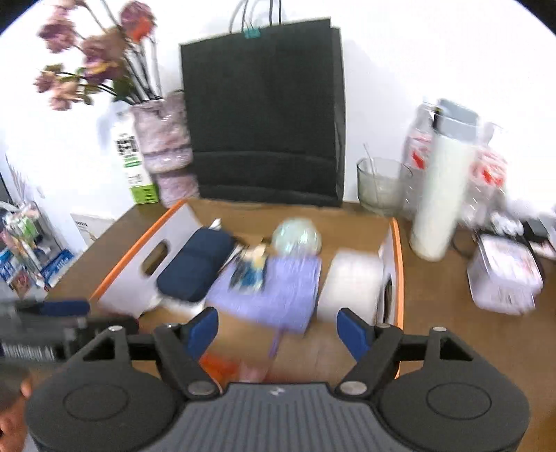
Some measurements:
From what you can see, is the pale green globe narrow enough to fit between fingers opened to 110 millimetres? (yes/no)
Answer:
Yes.
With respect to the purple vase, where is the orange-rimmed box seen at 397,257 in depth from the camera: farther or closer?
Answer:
Closer.
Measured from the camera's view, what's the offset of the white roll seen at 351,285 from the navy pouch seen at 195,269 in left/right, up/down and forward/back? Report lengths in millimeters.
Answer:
Right 184 millimetres; down 14 millimetres; back 36 millimetres.
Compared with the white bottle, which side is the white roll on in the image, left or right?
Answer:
Left.
